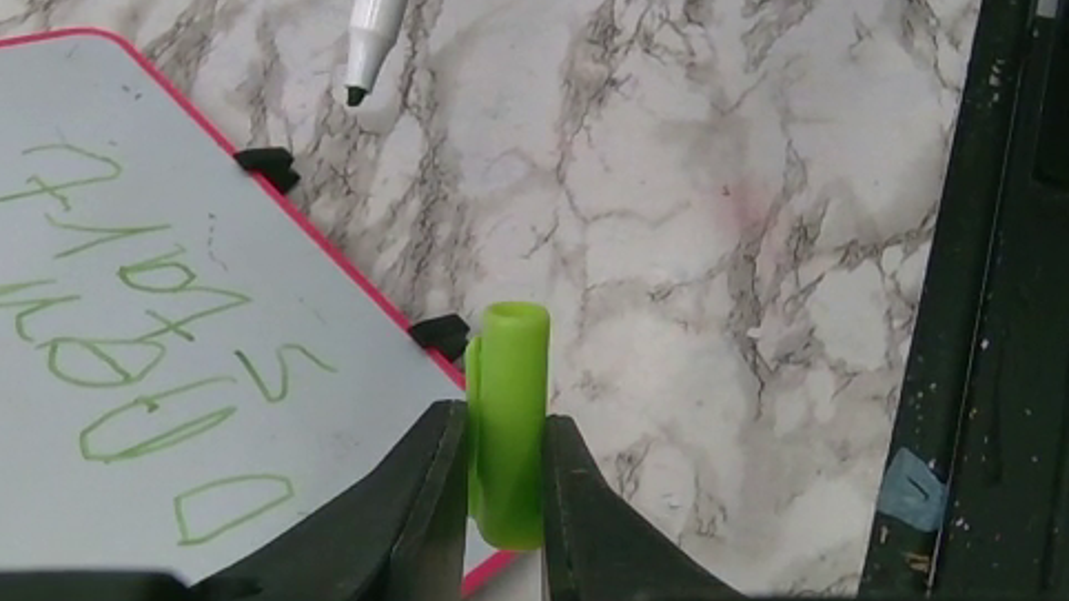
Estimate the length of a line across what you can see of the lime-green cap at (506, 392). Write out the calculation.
Actual span ≈ 4.1 cm
Opposite edges: (501, 548), (509, 305)
Apparent span = √((509 - 501)² + (548 - 305)²) = 243 px
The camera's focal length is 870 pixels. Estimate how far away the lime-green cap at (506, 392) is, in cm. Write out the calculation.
Depth = focal length × actual span / apparent span = 870 × 4.1 / 243 = 14.7 cm
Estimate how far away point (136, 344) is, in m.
0.378
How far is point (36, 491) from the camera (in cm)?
32.1
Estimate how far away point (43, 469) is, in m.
0.328
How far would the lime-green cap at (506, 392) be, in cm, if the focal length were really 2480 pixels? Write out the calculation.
Depth = focal length × actual span / apparent span = 2480 × 4.1 / 243 = 41.8 cm
